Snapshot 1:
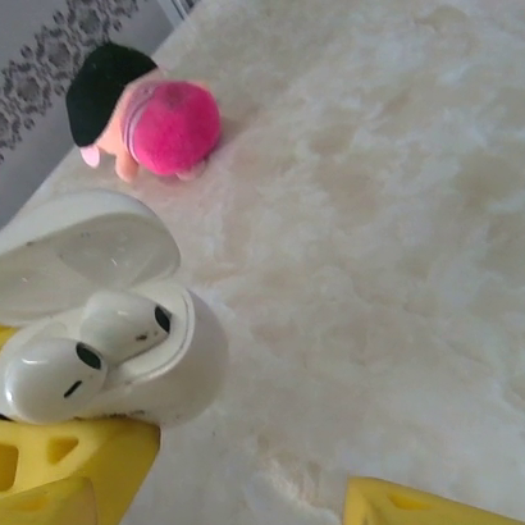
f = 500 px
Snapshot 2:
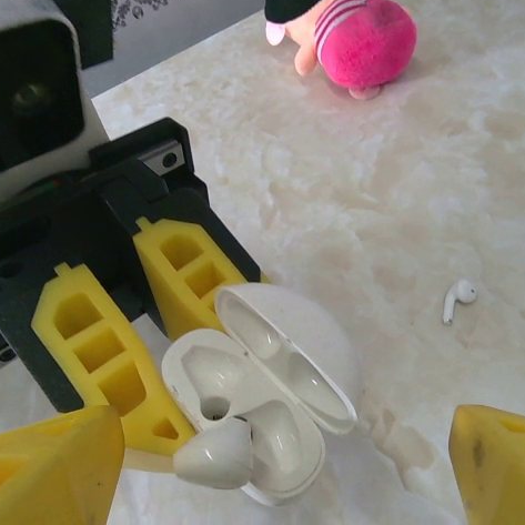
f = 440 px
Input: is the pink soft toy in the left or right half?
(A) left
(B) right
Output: (B)
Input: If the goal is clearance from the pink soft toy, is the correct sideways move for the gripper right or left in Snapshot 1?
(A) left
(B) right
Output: (B)
